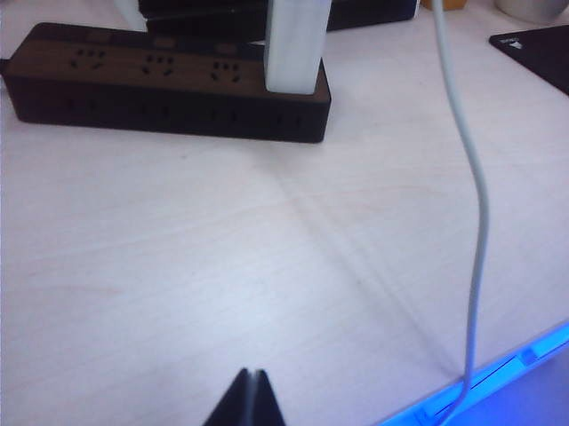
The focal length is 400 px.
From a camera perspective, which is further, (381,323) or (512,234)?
(512,234)

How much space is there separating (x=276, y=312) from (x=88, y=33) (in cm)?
22.7

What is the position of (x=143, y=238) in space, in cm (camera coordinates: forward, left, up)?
(20.7, 7.6, -1.2)

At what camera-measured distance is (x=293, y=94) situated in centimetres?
25.4

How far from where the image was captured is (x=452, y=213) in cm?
24.5

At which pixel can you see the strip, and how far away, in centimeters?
(159, 97), 24.5 centimeters

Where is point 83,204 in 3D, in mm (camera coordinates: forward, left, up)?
(217, 112, 5)

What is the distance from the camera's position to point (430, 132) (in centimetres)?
29.9

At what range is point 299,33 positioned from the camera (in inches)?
8.96

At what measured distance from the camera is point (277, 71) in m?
0.24

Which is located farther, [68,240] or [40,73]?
[40,73]

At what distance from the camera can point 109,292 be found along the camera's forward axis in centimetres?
18.5

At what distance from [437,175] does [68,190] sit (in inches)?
8.81

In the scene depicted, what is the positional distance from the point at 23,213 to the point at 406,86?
0.948 ft

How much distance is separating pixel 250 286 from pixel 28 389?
9.6 cm

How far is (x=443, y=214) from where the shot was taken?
0.798 feet

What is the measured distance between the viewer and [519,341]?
19.3 cm

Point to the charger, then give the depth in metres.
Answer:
[293,44], 0.232 metres

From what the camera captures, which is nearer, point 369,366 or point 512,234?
point 369,366
